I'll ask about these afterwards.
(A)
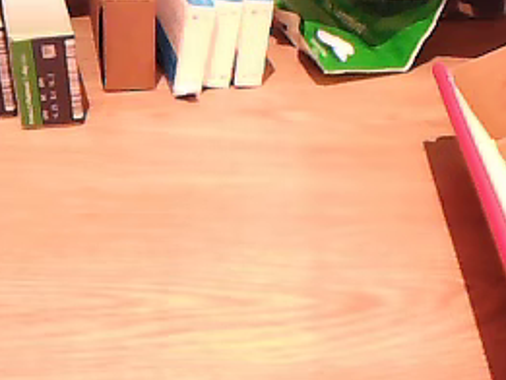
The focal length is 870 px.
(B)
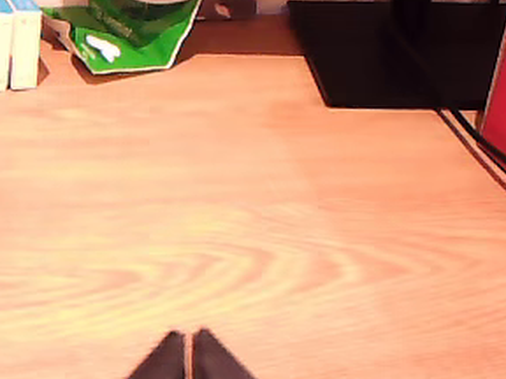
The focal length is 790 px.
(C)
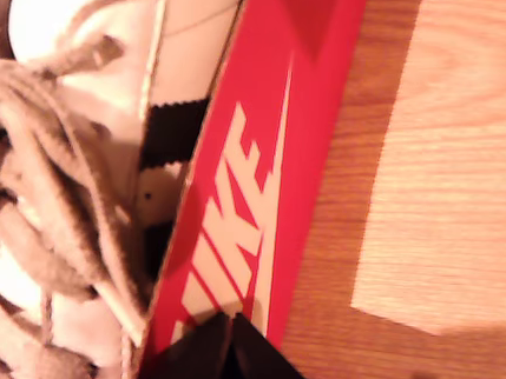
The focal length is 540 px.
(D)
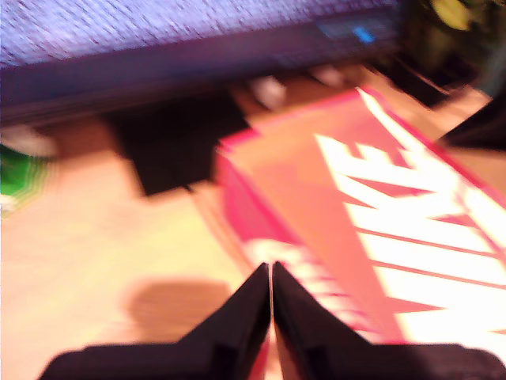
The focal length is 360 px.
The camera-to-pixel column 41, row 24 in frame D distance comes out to 11 inches.
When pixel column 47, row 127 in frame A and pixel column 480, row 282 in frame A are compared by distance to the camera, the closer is pixel column 480, row 282 in frame A.
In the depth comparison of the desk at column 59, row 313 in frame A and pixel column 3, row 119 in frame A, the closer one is the desk at column 59, row 313 in frame A.
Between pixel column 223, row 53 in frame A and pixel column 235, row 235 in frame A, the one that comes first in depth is pixel column 235, row 235 in frame A.
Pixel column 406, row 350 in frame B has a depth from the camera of 13 inches.
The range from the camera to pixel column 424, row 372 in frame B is 12 inches.
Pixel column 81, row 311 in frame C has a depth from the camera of 4 inches.
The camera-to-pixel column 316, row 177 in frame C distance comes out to 7 inches.
